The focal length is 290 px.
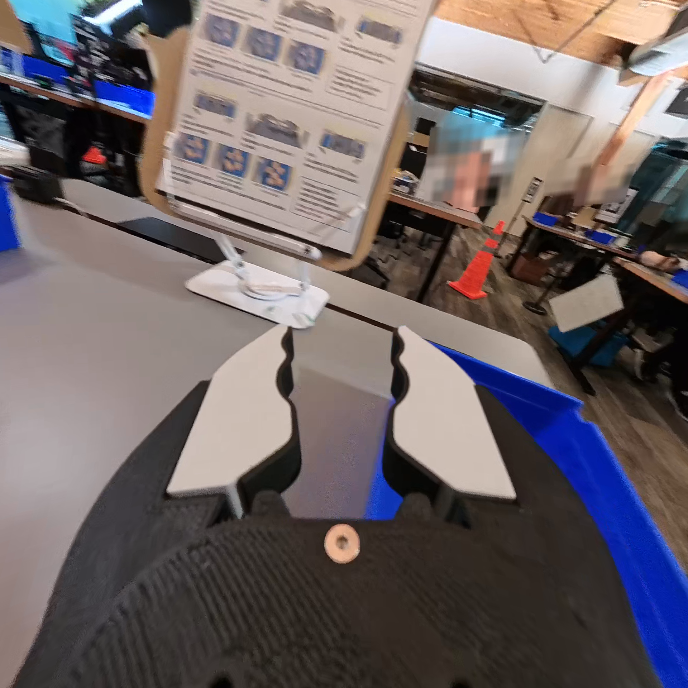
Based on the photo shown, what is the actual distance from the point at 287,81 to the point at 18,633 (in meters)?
0.558

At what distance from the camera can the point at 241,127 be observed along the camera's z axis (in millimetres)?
378

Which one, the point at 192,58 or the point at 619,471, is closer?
the point at 619,471

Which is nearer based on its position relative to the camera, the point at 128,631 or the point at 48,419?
the point at 128,631

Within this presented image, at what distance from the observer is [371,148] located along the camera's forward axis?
370mm

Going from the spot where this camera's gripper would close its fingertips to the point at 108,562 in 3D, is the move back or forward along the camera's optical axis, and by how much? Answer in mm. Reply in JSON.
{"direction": "back", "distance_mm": 95}

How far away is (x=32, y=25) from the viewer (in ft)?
8.918

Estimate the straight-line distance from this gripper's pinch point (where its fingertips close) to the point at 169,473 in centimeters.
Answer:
9.7

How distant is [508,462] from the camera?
6.9cm

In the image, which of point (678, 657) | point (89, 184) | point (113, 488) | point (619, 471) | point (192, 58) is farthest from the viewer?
point (89, 184)

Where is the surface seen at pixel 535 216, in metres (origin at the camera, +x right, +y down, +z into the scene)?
(2.485, -1.645, 3.738)

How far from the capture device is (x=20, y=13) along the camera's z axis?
13.630 feet

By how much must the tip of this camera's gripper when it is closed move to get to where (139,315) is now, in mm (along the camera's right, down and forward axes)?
(-289, -33, 264)

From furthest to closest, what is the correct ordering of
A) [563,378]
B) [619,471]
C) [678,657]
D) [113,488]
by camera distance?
[563,378] > [619,471] > [678,657] > [113,488]

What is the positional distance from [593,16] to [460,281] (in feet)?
13.652

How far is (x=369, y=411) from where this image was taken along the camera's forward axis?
380 millimetres

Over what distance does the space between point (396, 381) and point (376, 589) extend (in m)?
0.064

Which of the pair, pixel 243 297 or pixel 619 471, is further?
pixel 243 297

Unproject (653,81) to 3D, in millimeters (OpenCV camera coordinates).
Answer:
(4641, -3947, 4334)

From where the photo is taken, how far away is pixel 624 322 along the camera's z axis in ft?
6.217

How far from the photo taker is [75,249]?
49.8cm

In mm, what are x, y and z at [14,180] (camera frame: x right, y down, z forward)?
(-655, -324, 574)

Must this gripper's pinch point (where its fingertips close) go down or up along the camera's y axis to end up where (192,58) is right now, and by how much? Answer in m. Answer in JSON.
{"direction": "up", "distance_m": 0.363}

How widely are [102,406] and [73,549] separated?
310 mm

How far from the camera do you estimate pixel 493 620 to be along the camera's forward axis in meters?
0.042

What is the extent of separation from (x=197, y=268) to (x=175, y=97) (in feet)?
0.844

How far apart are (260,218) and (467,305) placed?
262.1cm
